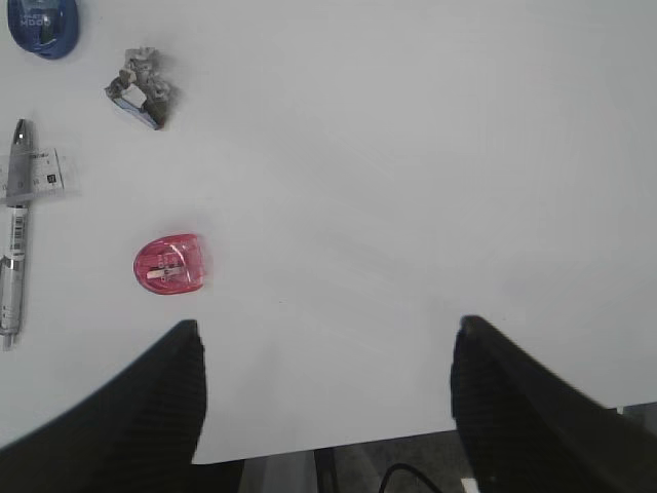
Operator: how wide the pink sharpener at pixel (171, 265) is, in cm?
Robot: 4.2 centimetres
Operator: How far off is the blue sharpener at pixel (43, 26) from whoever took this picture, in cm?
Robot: 30.4 centimetres
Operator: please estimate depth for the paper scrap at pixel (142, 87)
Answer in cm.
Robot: 30.5 centimetres
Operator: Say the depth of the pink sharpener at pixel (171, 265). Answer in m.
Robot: 0.320 metres
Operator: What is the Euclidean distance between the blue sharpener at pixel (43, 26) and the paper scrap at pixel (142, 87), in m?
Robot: 0.069 metres
